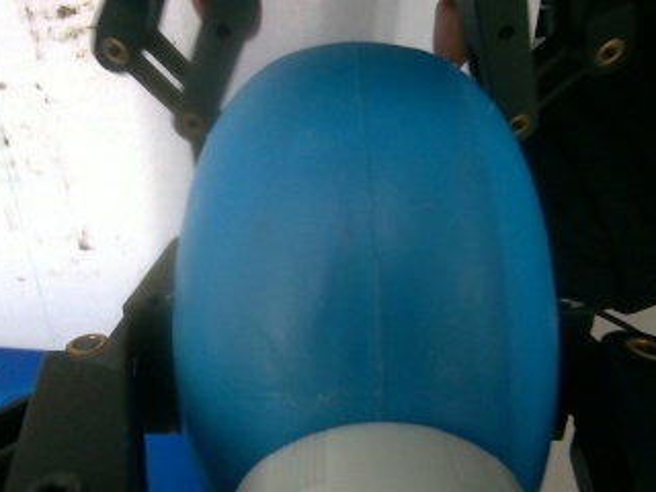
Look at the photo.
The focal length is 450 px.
In this image, the depth of point (472,224) is roughly 6.8 cm.
The depth gap between point (91,400) and the farther point (413,42) is 16.7 cm.
The real-world distance between point (415,296) and point (570,361) is approximately 3.6 cm.
As far as I can tell, point (570,361) is 8.1 cm from the camera.
Measured in 3D, the distance from point (404,76) to point (472,224) is 2.9 cm.
